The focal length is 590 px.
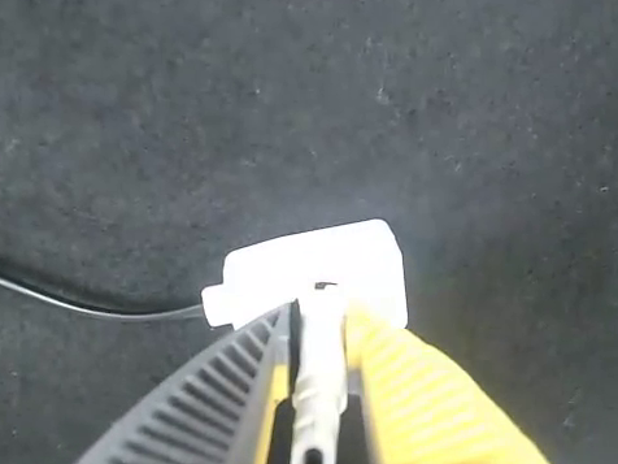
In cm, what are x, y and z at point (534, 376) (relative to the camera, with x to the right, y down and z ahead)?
(8.0, 5.1, 20.7)

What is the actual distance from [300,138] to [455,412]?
92 mm

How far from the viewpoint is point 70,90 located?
0.500 ft

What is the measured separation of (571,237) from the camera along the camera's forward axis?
186 mm

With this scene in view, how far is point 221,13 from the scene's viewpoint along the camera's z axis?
5.85 inches

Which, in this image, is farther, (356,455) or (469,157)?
(356,455)

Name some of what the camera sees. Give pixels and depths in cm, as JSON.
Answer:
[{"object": "white outlet socket", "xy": [322, 268], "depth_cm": 16.7}, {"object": "two-prong plug", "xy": [320, 380], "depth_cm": 11.9}]

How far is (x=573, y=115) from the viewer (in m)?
0.170

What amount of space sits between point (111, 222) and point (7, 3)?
0.195ft

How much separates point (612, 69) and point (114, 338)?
16.6cm

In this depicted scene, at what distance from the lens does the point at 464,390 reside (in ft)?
0.321

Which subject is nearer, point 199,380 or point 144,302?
point 199,380

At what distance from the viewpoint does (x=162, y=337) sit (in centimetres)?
18.4

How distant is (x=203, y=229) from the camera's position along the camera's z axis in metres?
0.171

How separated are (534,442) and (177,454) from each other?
176 mm

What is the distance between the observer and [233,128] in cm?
16.0

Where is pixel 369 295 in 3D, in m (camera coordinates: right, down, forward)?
(0.017, 0.018, 0.169)

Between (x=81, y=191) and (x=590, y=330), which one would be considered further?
(x=590, y=330)
